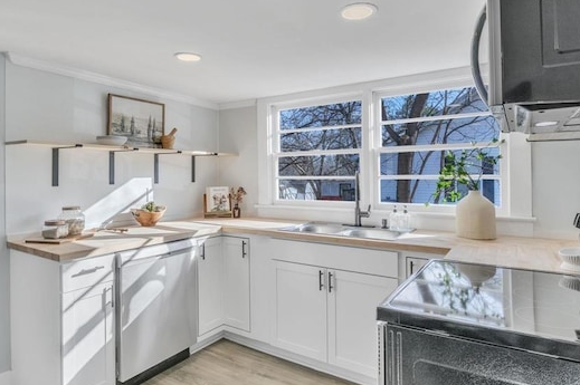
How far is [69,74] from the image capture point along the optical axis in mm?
2487

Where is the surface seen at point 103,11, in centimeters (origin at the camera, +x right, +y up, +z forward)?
(-88, 85, 165)

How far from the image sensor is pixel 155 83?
9.58 ft

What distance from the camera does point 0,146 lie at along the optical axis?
2160mm

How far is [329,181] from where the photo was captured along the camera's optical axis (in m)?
3.33

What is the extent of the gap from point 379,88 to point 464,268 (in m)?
1.89

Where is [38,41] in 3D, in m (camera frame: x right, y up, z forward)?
(-1.45, 0.87, 1.99)

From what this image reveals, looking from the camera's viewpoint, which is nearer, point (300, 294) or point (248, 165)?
point (300, 294)

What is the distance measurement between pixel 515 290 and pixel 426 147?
182 centimetres

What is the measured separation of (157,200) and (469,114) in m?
2.65

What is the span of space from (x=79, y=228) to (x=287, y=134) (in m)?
2.01

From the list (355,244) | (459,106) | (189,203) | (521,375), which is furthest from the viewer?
(189,203)

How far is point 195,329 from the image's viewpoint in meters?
2.68

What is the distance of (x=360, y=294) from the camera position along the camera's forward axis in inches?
91.3

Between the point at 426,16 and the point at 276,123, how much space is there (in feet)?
6.48

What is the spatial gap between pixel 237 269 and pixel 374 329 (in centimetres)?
115

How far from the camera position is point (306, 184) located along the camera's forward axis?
3464mm

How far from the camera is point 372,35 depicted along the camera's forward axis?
202 cm

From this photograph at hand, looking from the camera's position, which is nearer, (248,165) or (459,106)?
(459,106)

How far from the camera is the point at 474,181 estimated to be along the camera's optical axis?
8.44 feet

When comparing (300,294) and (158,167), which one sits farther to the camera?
(158,167)

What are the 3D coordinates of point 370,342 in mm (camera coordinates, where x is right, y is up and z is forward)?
(503, -944, 2301)

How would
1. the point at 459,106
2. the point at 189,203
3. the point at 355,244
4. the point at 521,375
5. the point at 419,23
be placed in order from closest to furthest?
the point at 521,375
the point at 419,23
the point at 355,244
the point at 459,106
the point at 189,203
